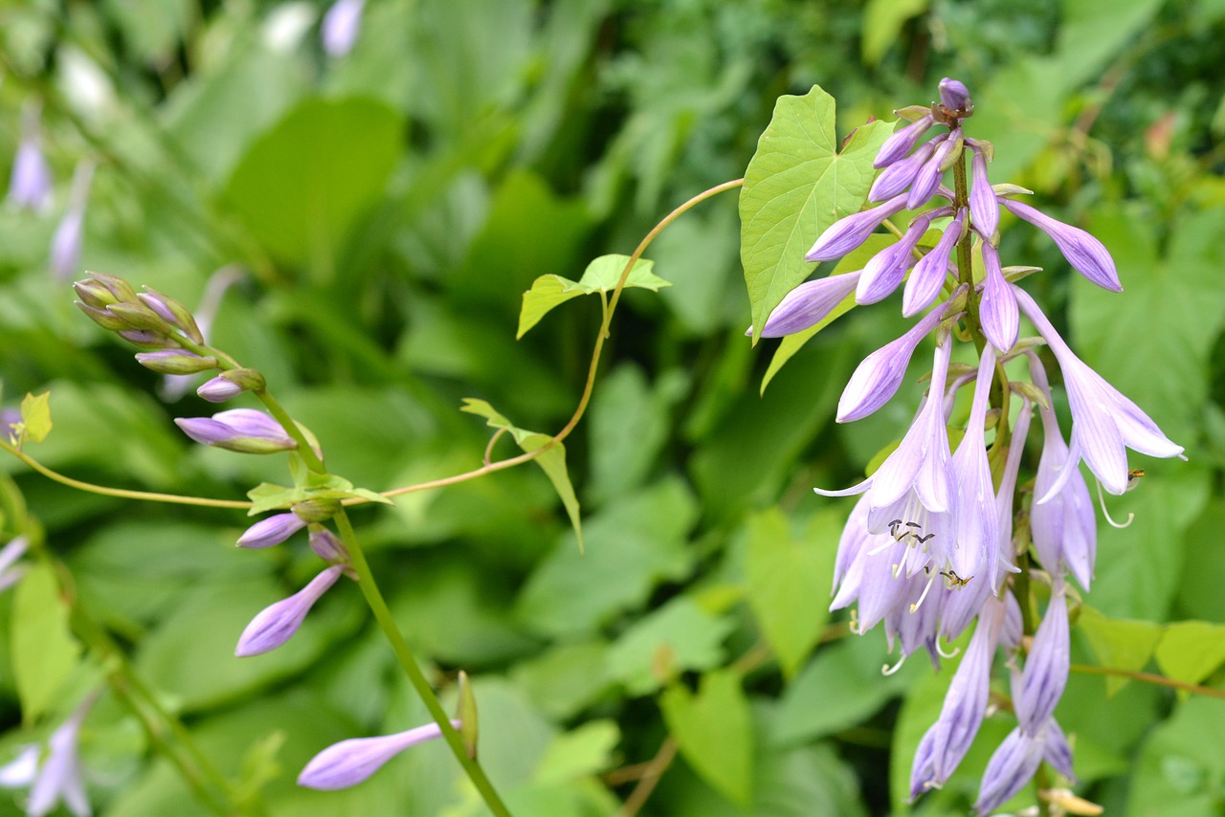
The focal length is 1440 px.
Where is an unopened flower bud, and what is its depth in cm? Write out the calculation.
Pixel: (239, 431)
Edge pixels: (175, 424), (297, 442)
Size in pixels = sqrt((297 - 175)^2 + (442 - 424)^2) = 123 px
Real size ≈ 2.7 cm
Depth = focal length * real size / size in pixels = 1440 * 2.7 / 123 = 31.6 cm
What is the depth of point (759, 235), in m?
0.290
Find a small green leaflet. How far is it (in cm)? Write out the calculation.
Pixel: (799, 193)
Edge pixels: (755, 341), (834, 100)
Size in pixels = sqrt((834 - 755)^2 + (341 - 100)^2) = 254 px
Real size ≈ 5.1 cm
Depth = focal length * real size / size in pixels = 1440 * 5.1 / 254 = 28.9 cm
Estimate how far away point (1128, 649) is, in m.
0.347
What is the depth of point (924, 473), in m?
0.287
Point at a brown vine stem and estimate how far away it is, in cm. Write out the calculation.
Pixel: (591, 366)
Edge pixels: (360, 502), (735, 179)
Size in pixels = sqrt((735 - 360)^2 + (502 - 179)^2) = 495 px
Real size ≈ 10.7 cm
Depth = focal length * real size / size in pixels = 1440 * 10.7 / 495 = 31.1 cm
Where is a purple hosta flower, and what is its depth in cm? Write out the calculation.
Pixel: (975, 492)
Edge pixels: (972, 577), (985, 346)
Size in pixels = sqrt((985 - 972)^2 + (577 - 346)^2) = 231 px
Real size ≈ 4.6 cm
Depth = focal length * real size / size in pixels = 1440 * 4.6 / 231 = 28.7 cm
